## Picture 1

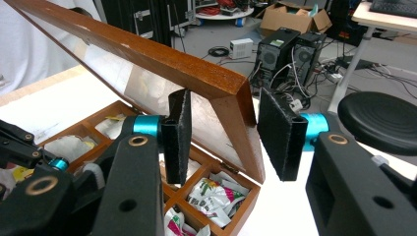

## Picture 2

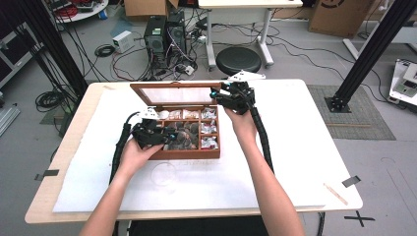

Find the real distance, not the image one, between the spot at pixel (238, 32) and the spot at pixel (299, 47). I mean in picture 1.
roughly 123.7 cm

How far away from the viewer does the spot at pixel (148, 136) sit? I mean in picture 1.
Close to 7.7 cm.

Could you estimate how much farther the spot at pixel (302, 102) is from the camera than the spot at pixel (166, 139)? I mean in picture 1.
144.1 cm more distance.

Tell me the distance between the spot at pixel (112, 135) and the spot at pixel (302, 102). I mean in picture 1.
Around 147.9 cm, point to point.

